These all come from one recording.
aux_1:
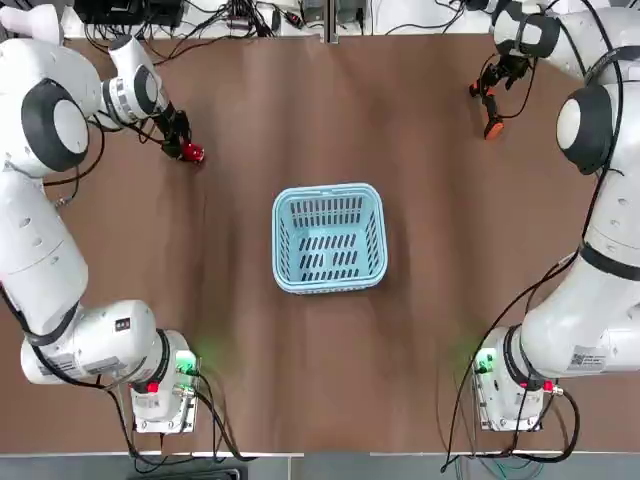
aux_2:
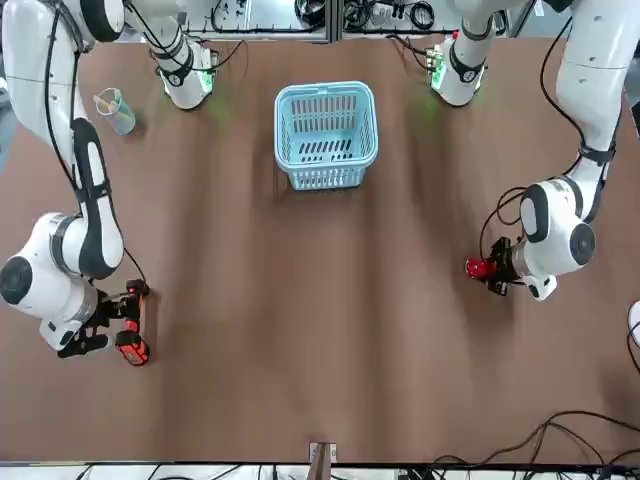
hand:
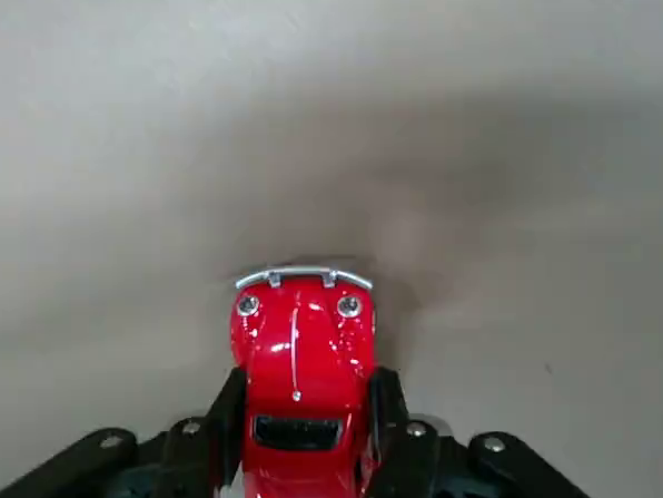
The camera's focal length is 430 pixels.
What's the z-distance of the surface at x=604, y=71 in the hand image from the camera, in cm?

11.8 centimeters

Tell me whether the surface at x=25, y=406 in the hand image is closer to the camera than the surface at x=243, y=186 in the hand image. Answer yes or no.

no

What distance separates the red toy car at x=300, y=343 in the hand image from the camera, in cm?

12.9 centimeters

